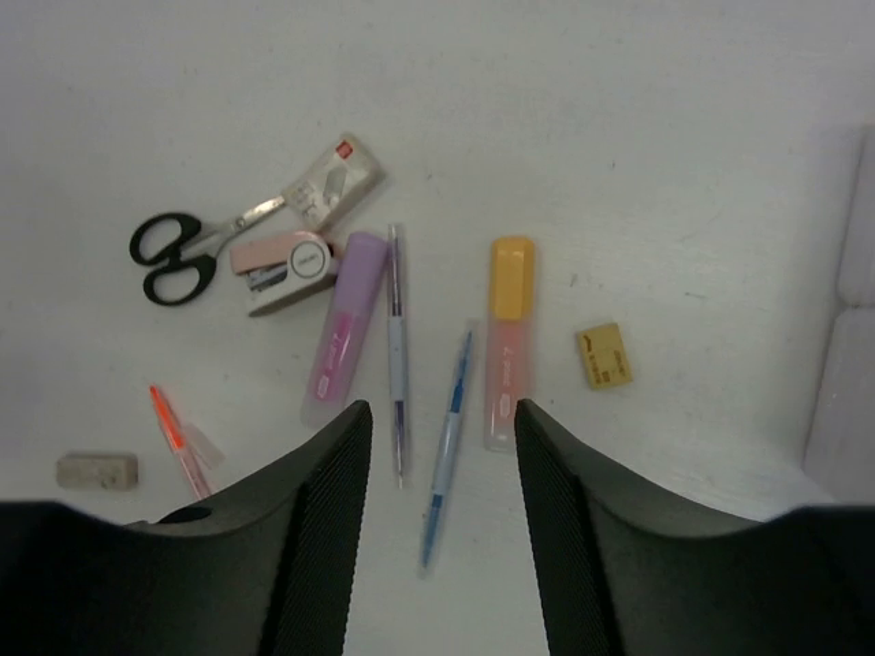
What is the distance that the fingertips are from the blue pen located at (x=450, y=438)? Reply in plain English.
Right now, the blue pen located at (x=450, y=438) is 162 millimetres from the gripper tips.
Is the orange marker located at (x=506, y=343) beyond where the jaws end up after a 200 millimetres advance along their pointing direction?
no
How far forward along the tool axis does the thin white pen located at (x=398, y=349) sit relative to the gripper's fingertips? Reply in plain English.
The fingertips would draw even with the thin white pen located at (x=398, y=349) after a forward move of 111 millimetres.
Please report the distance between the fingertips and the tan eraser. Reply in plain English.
From the end effector fingertips to the tan eraser it is 155 millimetres.
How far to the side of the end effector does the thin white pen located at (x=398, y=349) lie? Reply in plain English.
The lateral move that lines the hand up with the thin white pen located at (x=398, y=349) is 27 millimetres to the left.
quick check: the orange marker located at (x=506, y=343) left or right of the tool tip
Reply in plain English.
Horizontally, the orange marker located at (x=506, y=343) is offset from the gripper to the right.
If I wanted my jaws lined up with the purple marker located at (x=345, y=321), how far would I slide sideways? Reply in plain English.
To be in line with the purple marker located at (x=345, y=321), the fingertips should slide 57 millimetres to the left.
